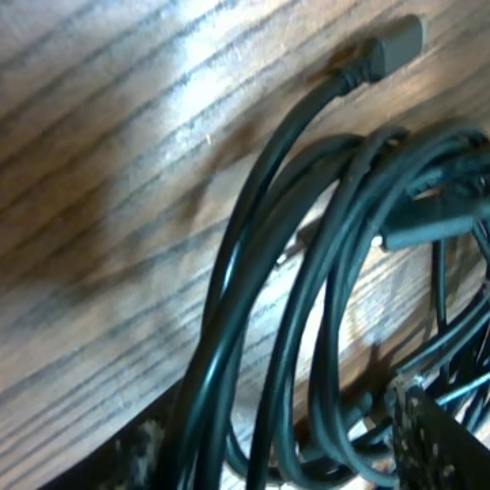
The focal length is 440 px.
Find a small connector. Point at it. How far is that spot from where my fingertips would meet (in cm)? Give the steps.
Where the fingertips would meet: at (299, 402), depth: about 9.5 cm
Small connector: at (392, 48), depth: about 11.7 cm
Forward = object depth - fingertip depth = 11.7 - 9.5 = 2.2 cm
Right of the fingertips: about 2.5 cm
Down from the fingertips: about -8.6 cm
Total distance = sqrt(forward^2 + right^2 + down^2) = sqrt(2.2^2 + 2.5^2 + (-8.6)^2) = 9.2 cm
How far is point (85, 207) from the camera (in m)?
0.10
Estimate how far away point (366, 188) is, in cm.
9.8
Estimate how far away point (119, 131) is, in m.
0.10
